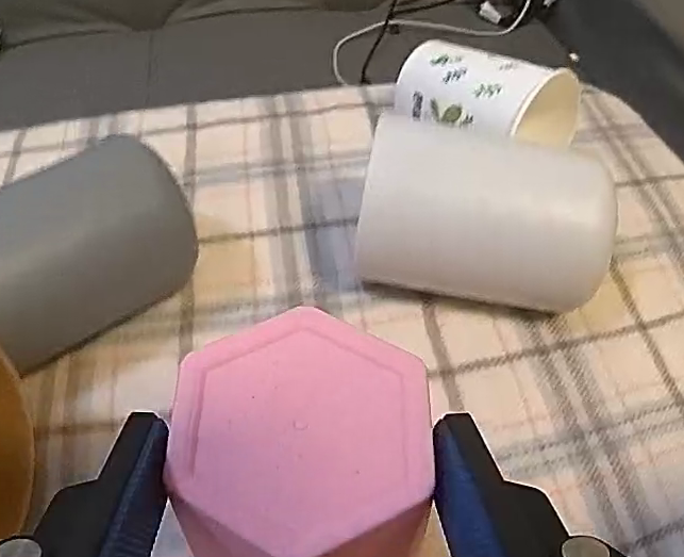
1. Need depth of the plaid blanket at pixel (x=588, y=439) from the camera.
24.4 centimeters
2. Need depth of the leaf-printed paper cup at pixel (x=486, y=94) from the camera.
30.2 centimeters
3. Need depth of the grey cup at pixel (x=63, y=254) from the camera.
22.1 centimeters
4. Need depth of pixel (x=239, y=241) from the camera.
30.7 centimeters
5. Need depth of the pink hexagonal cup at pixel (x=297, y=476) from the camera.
10.3 centimeters
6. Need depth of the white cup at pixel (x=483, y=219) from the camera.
24.6 centimeters
